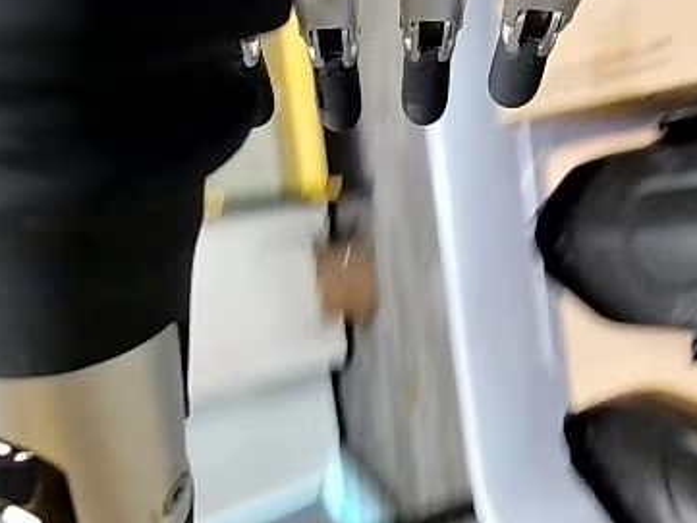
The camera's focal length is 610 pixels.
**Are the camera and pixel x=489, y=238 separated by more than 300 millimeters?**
Yes.

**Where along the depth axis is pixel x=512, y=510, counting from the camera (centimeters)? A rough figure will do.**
~53 centimeters.

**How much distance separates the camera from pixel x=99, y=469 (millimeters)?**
~78 millimeters.

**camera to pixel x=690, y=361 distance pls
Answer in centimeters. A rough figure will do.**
~38 centimeters.

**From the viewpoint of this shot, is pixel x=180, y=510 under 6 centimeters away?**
No.

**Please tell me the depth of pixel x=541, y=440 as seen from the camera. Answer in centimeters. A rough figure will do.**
~53 centimeters.

